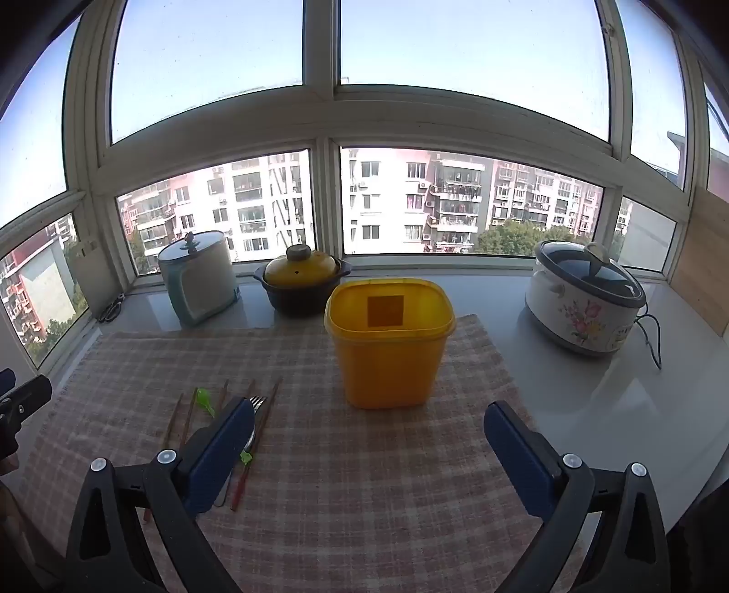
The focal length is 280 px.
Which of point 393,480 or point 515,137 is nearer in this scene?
point 393,480

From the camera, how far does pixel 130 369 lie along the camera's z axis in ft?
1.33

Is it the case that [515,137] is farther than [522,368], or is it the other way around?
[515,137]

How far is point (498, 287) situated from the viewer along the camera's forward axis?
649 millimetres

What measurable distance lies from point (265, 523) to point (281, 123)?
0.68 m

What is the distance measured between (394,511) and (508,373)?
27.8 centimetres

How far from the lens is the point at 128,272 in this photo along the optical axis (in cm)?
65.3

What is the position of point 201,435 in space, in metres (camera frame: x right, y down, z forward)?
(-0.054, 0.038, 0.074)

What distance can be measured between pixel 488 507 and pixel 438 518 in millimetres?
60

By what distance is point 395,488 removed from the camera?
276mm

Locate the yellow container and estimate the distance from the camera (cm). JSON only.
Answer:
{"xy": [390, 342], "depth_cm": 28.1}

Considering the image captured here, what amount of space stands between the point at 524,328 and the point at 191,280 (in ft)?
2.23

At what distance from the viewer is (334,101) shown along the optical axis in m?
0.45

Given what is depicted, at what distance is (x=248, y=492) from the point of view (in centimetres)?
26.2

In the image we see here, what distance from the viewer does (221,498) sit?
24.8 centimetres

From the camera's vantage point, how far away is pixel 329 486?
27.9cm

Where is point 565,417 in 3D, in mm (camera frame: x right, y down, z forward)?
(301, 151, 329)

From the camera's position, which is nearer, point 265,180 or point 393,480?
point 393,480
